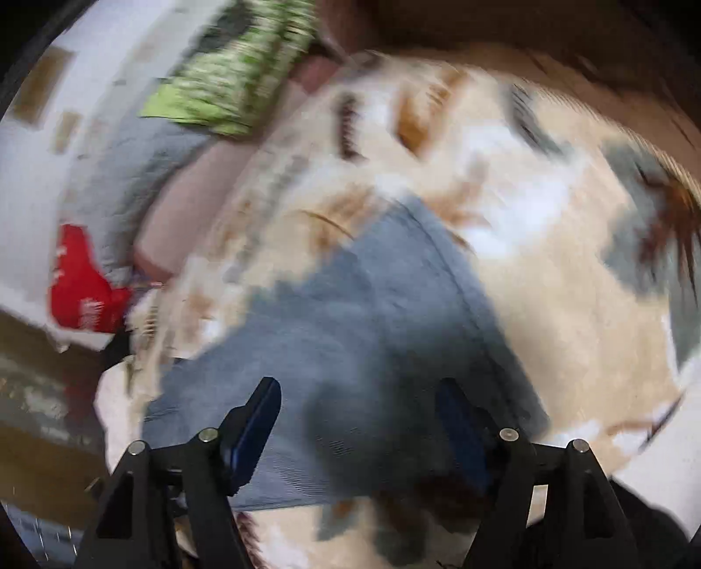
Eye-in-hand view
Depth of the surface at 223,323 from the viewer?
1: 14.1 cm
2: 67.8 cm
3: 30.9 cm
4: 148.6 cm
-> 3
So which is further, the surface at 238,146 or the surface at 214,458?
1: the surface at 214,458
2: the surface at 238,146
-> 2
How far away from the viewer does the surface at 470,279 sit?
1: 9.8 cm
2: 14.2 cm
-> 2
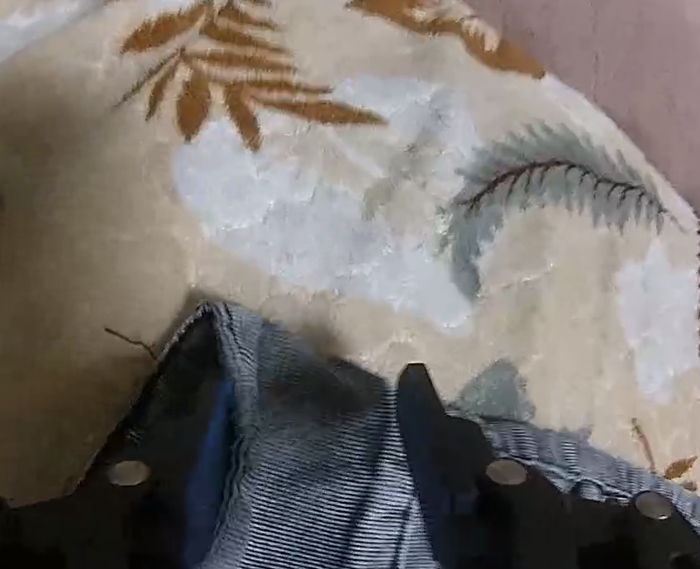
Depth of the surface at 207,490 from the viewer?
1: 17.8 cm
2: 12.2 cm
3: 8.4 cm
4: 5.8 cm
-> 3
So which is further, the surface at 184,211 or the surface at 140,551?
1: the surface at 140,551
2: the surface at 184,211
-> 2
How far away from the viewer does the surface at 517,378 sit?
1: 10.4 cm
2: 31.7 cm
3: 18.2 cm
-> 3
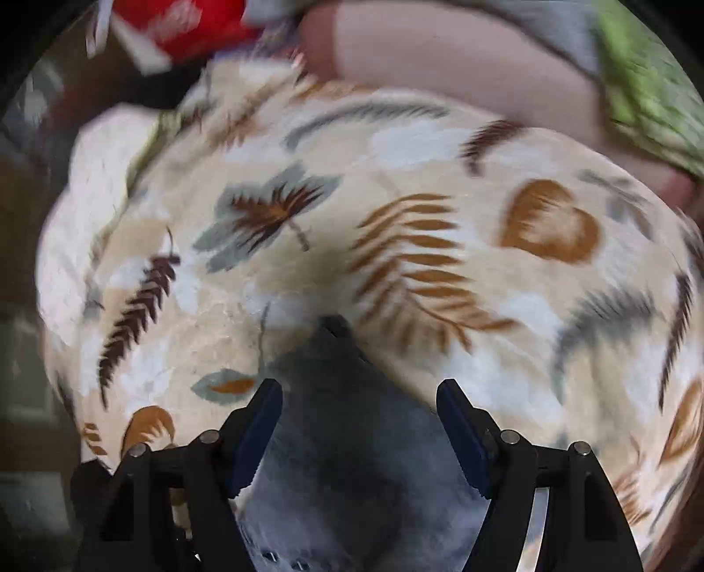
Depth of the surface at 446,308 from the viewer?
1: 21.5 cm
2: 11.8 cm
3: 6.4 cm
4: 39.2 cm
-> 1
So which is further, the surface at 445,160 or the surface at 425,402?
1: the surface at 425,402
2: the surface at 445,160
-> 2
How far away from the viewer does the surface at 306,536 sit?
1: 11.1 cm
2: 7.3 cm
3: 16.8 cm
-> 3
